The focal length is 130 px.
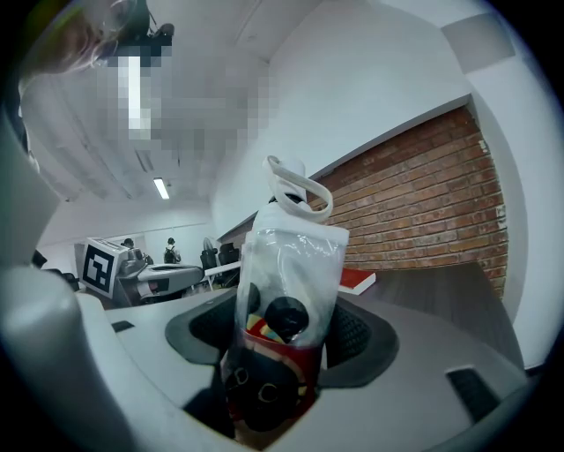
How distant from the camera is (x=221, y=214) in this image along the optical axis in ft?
11.432

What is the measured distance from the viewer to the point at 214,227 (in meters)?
4.758

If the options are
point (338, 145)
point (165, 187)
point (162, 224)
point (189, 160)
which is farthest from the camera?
point (162, 224)

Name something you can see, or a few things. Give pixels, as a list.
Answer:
- umbrella (284, 295)

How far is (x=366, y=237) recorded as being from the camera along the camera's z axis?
0.787 meters

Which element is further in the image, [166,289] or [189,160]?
[189,160]

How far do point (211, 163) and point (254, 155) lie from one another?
2232 mm

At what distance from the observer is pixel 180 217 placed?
4108 millimetres

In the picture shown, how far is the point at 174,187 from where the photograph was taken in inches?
142.45

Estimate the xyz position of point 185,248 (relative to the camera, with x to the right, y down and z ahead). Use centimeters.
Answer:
(-329.4, 86.1, 405.0)

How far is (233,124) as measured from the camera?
1734mm

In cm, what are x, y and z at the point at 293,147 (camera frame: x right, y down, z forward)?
(12.0, -63.7, 102.0)

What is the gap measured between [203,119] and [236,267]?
239.9 cm

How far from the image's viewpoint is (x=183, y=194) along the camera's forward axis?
4285 millimetres

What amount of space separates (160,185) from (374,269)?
455.9 centimetres

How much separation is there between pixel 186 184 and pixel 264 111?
3745mm

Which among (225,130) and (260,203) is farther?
(225,130)

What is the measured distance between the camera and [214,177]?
3.783 metres
